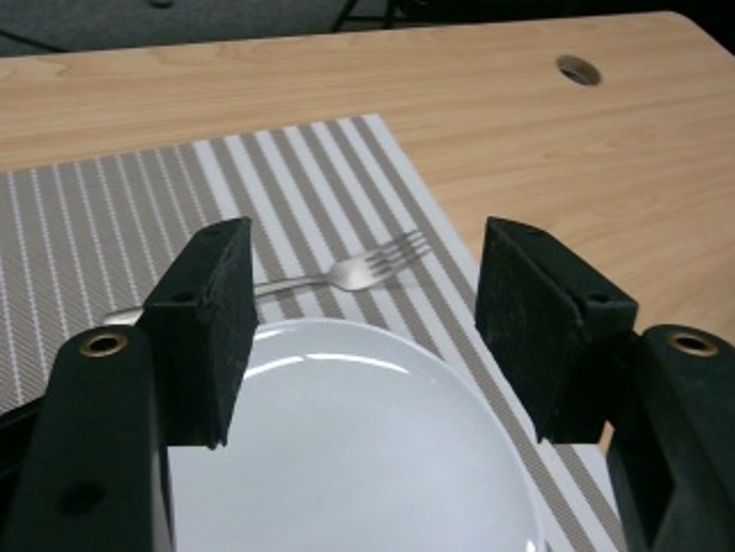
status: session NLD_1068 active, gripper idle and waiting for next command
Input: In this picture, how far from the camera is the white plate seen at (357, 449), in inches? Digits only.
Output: 10.2
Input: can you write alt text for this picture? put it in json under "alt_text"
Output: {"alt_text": "black gripper jaws open above a white plate, with a metal fork lying just beyond it"}
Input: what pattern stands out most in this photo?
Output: grey-brown and white stripes
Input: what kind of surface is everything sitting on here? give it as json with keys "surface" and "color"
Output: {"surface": "wood-look table", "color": "light brown"}
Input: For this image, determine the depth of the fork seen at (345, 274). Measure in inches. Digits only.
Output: 12.5
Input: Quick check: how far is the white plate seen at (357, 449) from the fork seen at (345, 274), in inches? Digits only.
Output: 4.3
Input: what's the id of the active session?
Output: NLD_1068
